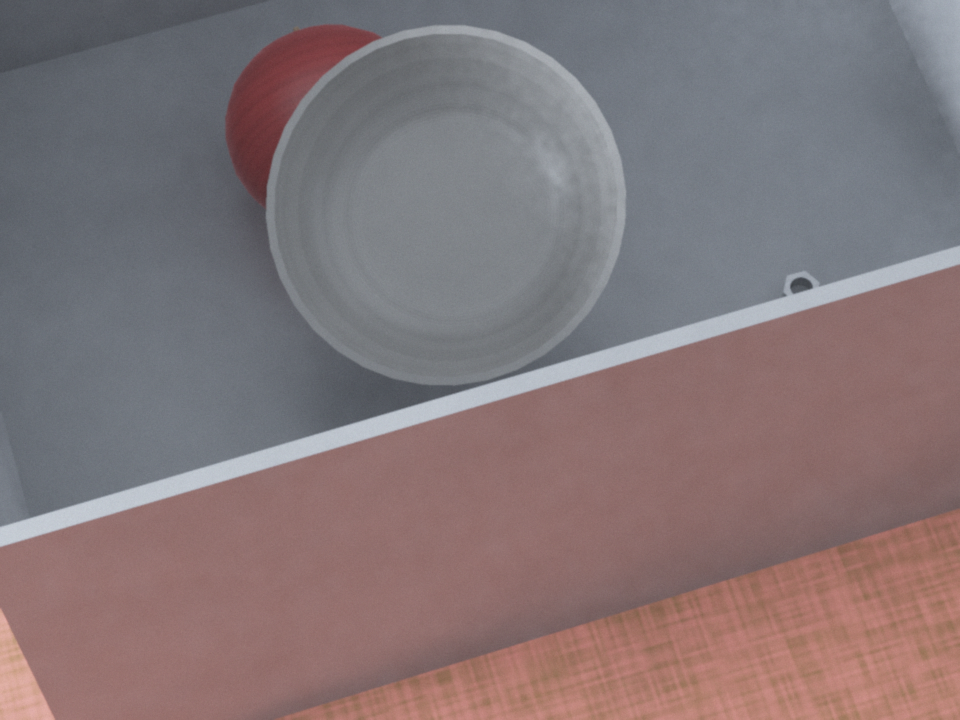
The z-distance from the camera to the bowl at (446, 205) is 960 millimetres.
The distance between the lens and the spot at pixel (868, 606) is 960 millimetres.
In camera coordinates, the spot at pixel (451, 227) has a depth of 960 millimetres.
The segment joining the spot at pixel (868, 606) and the spot at pixel (678, 47) has a length of 248 millimetres.
Depth-wise, of the spot at pixel (678, 47) and the spot at pixel (708, 334), the nearer is the spot at pixel (708, 334).
Straight-line distance, the spot at pixel (887, 239) to the bowl at (446, 205): 183 millimetres.
The camera sees the spot at pixel (887, 239) at a depth of 1022 millimetres.
